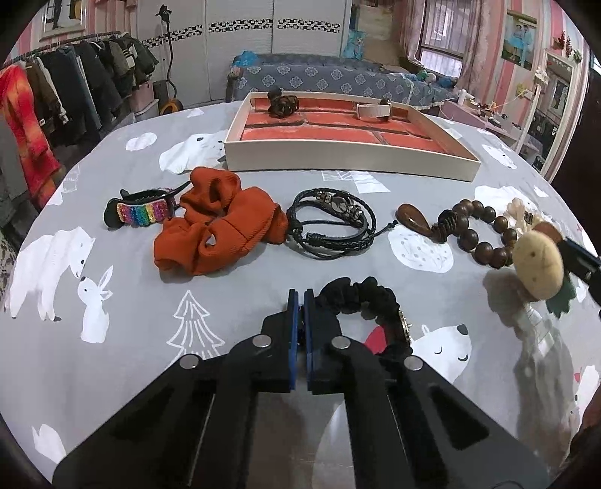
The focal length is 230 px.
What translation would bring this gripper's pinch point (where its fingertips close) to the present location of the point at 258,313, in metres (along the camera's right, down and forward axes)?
(-0.024, 0.009, 0.001)

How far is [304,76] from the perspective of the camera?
1.23 m

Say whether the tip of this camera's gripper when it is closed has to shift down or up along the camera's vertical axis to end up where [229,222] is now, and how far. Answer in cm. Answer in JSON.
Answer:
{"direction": "up", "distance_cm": 4.5}

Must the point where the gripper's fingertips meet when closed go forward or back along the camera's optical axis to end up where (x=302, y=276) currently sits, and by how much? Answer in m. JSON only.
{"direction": "forward", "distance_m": 0.021}

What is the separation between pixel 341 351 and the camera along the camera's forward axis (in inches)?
2.84

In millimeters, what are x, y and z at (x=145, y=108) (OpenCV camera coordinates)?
(-1785, -1513, 1922)

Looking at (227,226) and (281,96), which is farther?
(281,96)

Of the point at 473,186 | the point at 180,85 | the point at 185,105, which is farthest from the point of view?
the point at 185,105

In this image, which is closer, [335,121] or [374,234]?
[374,234]

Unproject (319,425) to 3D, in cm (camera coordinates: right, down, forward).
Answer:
(1.0, 9.5, 9.0)

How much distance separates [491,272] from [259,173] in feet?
0.81

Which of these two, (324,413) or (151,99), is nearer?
(324,413)

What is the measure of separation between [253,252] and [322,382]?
0.11 m

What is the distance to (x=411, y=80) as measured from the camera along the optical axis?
1393mm

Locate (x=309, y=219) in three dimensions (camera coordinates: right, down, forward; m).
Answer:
(0.008, -0.016, 0.189)

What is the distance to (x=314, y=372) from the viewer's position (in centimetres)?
6.7

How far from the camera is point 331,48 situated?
2.52 metres

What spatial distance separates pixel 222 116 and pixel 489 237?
0.42 metres

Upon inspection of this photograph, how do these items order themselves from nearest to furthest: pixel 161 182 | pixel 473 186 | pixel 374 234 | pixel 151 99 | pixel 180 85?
pixel 374 234 < pixel 161 182 < pixel 473 186 < pixel 151 99 < pixel 180 85

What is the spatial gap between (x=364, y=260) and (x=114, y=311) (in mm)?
185

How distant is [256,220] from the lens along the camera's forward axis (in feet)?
0.47

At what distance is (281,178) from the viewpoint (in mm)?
226

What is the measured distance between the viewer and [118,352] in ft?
0.33

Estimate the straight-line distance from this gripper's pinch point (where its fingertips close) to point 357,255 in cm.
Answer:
5.9

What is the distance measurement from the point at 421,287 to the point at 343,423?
10.6cm

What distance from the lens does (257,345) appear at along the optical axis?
7.5 centimetres

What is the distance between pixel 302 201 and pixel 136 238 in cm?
15.0
